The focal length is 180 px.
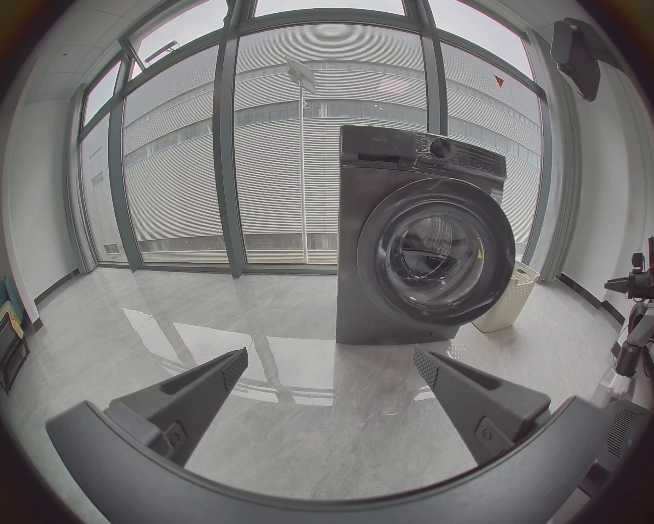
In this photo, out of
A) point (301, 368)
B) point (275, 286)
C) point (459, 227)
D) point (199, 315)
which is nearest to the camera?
point (459, 227)

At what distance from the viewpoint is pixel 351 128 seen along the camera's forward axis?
41.8 centimetres

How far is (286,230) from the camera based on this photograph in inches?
52.47

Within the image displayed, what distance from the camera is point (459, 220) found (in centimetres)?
49.3

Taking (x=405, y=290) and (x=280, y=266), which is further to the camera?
(x=280, y=266)

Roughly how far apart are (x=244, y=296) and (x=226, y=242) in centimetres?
44.2

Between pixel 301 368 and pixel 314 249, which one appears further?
pixel 314 249

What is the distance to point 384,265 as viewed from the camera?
1.897 ft

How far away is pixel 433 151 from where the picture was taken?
40.9 centimetres

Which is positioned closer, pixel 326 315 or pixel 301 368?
pixel 301 368

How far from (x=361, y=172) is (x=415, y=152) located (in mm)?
166

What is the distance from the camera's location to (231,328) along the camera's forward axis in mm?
836

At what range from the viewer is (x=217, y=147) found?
0.936m

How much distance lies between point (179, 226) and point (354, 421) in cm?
189.0

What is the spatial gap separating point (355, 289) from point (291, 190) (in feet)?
2.995

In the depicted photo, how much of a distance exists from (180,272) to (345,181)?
177.2cm

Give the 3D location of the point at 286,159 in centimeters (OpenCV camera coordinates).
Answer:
(-28.2, -71.0, 111.1)

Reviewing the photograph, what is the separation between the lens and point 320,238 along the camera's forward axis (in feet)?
4.412

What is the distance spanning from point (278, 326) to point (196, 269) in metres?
1.143

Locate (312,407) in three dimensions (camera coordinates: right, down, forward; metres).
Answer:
(-0.051, 0.500, 0.501)

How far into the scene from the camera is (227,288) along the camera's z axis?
119.6 centimetres

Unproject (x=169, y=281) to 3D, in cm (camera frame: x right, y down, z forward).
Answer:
(-140.3, 17.4, 125.0)

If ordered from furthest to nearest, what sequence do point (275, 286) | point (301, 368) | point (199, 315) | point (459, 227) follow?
point (275, 286) → point (199, 315) → point (301, 368) → point (459, 227)
